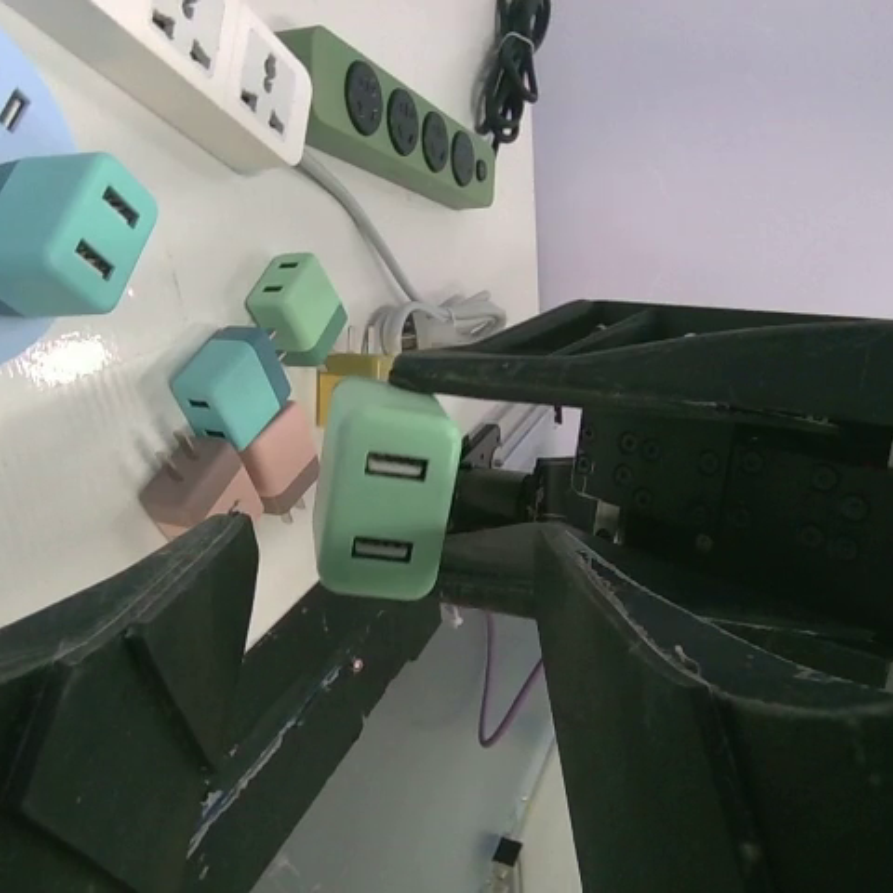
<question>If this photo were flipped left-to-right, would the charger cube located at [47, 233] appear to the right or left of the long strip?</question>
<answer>Right.</answer>
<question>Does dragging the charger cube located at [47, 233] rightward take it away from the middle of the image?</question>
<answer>No.</answer>
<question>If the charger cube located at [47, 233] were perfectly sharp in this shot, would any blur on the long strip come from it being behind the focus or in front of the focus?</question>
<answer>Behind the focus.</answer>
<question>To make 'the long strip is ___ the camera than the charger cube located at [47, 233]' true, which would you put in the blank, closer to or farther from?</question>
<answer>Farther from.</answer>
